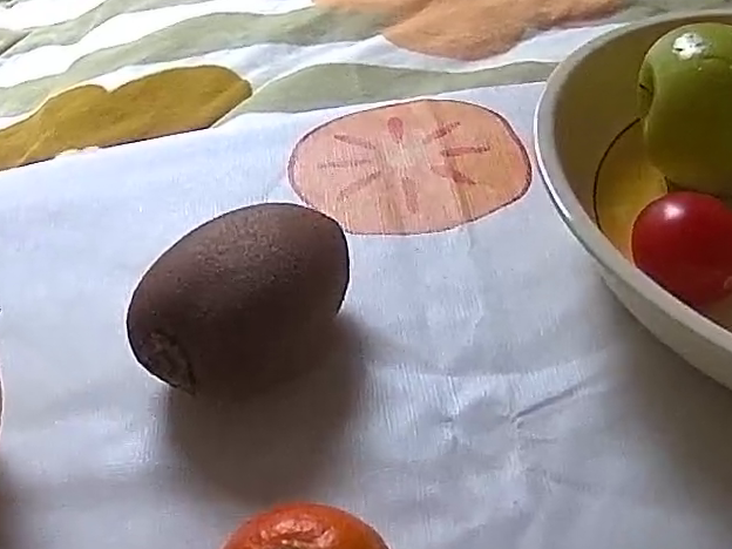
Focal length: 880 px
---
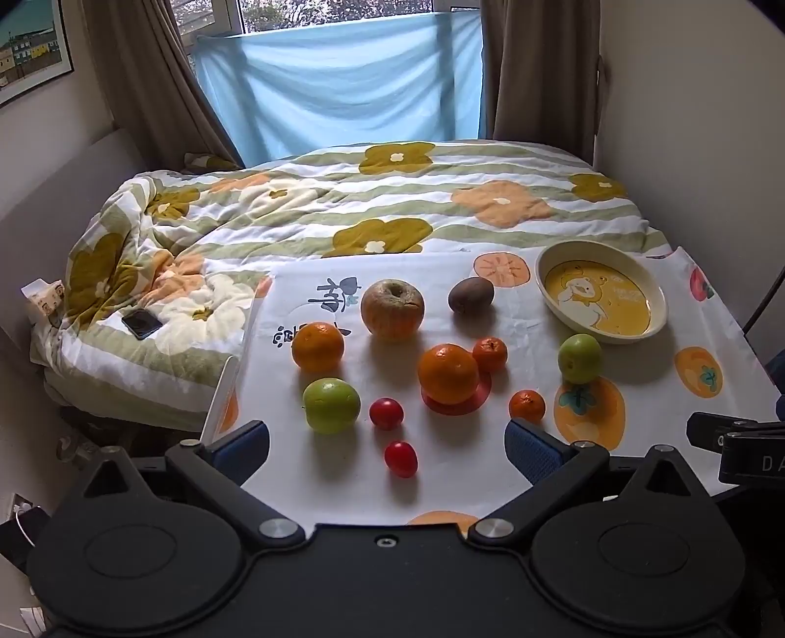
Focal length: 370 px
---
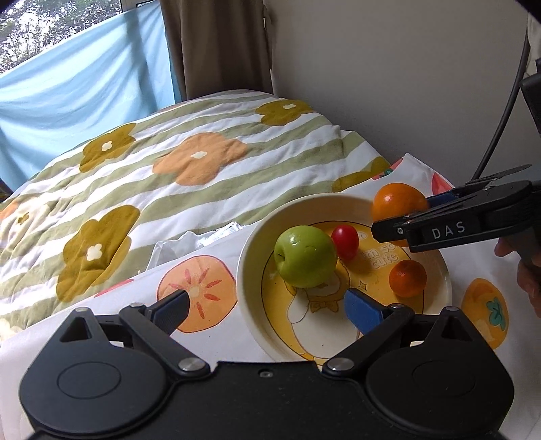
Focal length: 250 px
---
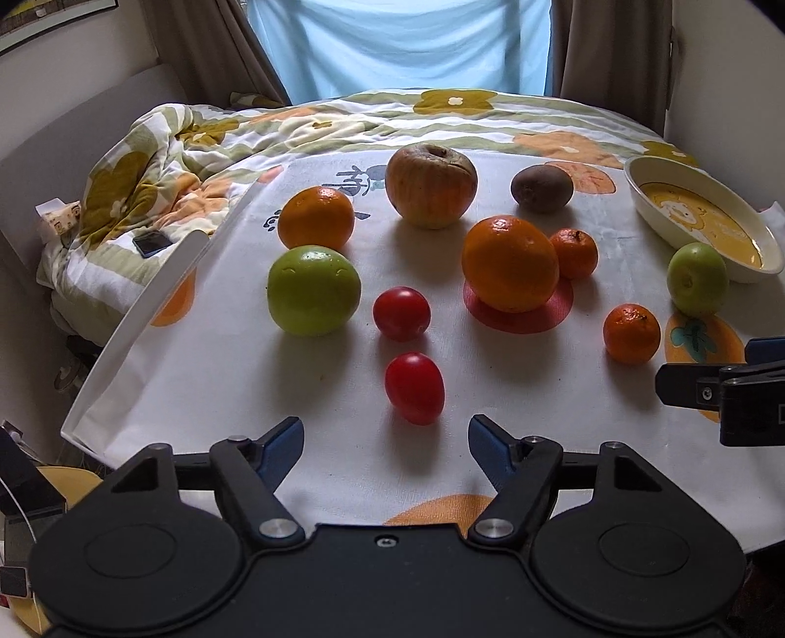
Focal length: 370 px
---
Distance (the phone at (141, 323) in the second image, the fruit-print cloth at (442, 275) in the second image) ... 780 mm
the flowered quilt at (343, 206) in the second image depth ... 1068 mm
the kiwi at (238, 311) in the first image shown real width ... 65 mm
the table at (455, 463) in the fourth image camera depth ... 169 mm
